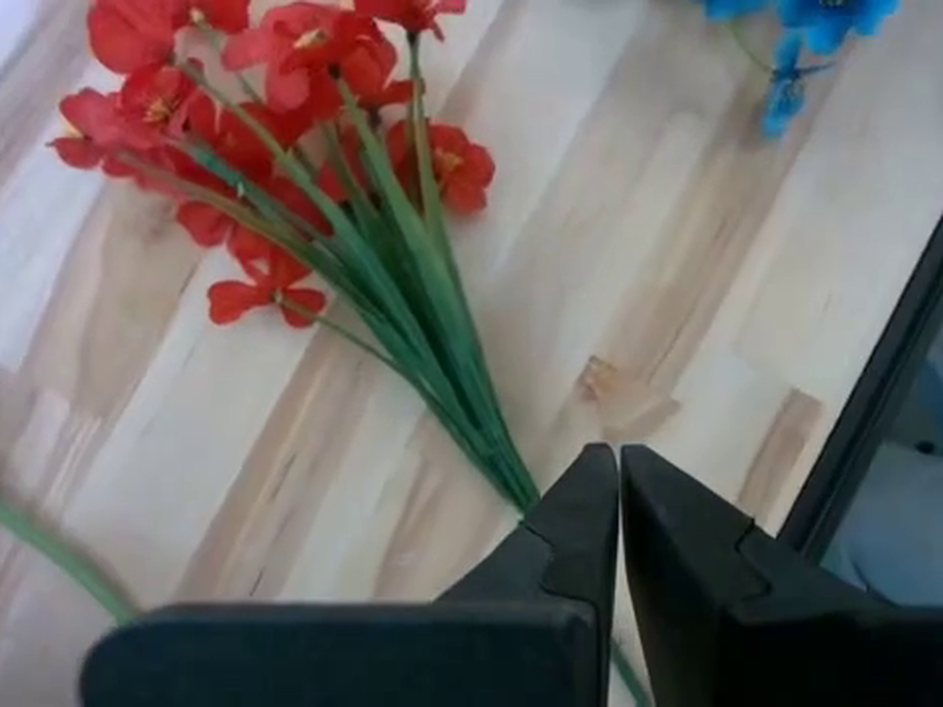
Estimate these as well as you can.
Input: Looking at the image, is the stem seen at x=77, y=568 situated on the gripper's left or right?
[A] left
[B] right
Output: A
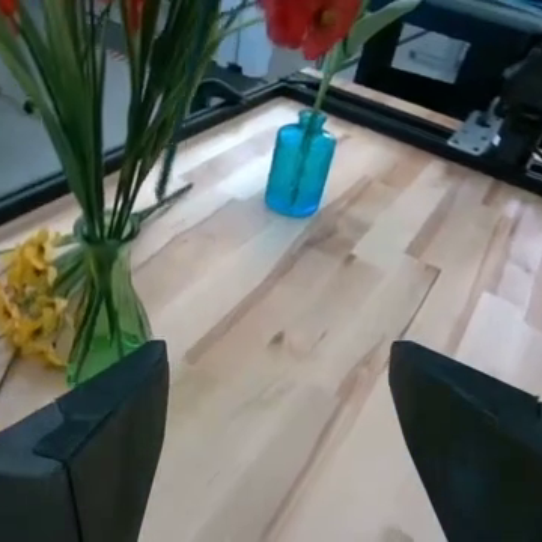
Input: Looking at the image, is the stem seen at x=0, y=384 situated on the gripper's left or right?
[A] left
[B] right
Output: A
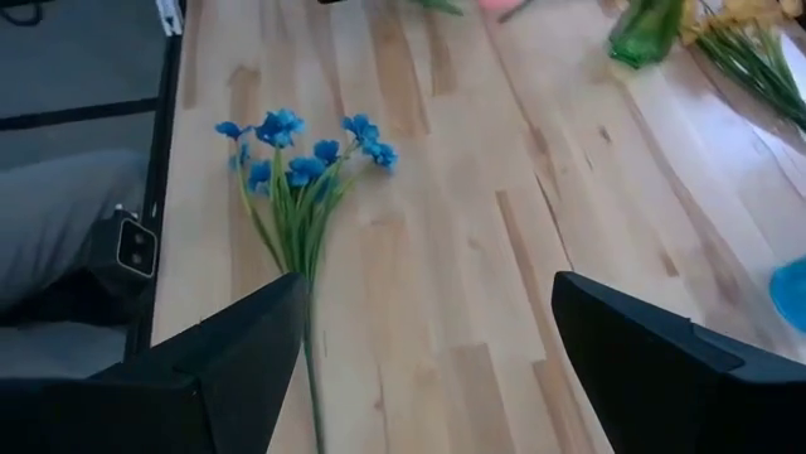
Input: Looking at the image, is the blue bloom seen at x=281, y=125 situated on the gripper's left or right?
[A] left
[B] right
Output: A
